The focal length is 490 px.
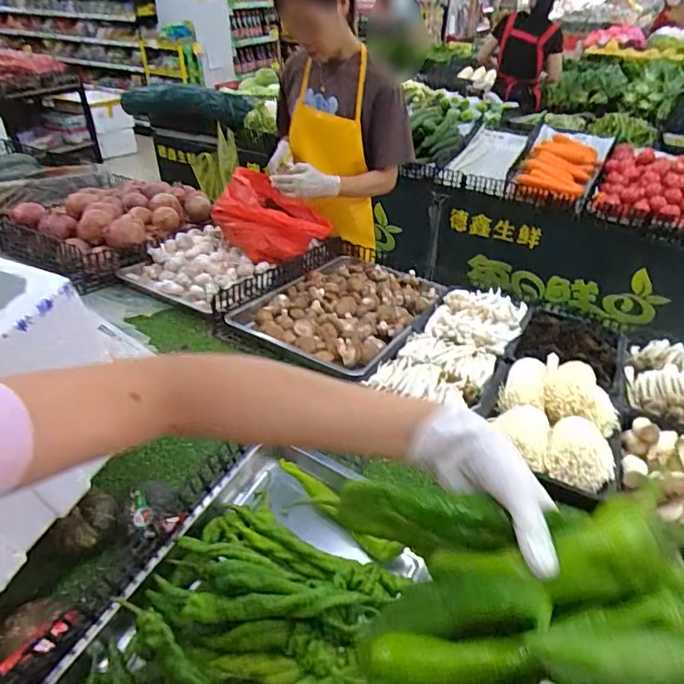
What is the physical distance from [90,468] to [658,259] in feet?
6.010

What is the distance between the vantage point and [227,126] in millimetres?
2234

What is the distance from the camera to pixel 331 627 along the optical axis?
635 mm

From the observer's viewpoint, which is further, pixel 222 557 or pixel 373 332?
pixel 373 332

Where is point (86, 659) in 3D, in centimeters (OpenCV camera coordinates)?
(-35.0, 43.5, 67.2)

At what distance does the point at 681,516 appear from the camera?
2.566 feet

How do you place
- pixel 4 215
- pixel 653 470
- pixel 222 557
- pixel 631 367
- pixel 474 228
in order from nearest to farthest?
pixel 222 557 → pixel 653 470 → pixel 631 367 → pixel 4 215 → pixel 474 228

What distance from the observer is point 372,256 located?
156.3cm

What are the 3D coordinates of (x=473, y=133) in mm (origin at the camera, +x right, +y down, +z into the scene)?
(583, -920, 2168)

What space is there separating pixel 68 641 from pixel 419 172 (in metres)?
1.868

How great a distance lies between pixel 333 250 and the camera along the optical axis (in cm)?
152.9

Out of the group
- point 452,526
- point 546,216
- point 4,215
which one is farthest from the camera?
point 546,216

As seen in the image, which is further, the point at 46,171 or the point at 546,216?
the point at 546,216

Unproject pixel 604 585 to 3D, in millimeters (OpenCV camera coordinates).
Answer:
(156, 145, 292)

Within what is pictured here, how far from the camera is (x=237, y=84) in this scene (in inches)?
101.14

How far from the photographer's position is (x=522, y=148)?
2.020m

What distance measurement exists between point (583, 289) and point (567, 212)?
0.317 meters

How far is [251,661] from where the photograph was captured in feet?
2.049

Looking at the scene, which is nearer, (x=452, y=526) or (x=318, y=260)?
(x=452, y=526)

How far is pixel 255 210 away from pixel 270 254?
0.120 meters

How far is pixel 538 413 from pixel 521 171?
127.9 centimetres

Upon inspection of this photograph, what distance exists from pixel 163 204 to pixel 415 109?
4.542ft

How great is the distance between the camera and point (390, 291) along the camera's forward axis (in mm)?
1349
